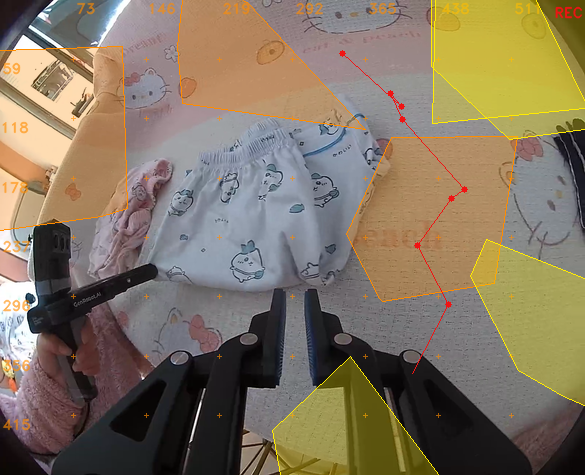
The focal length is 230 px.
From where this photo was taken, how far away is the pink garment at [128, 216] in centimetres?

Roughly 33.5 centimeters

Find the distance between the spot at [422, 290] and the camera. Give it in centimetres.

Roughly 15.5 centimeters

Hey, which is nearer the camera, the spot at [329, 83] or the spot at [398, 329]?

The spot at [398, 329]

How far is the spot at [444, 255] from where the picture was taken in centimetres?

Roughly 15.3 centimeters

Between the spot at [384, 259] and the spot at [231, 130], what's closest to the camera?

The spot at [384, 259]

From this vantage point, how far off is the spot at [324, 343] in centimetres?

Roughly 7.3 centimeters

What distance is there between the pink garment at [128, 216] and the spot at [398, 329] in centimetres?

Roughly 43.9 centimeters

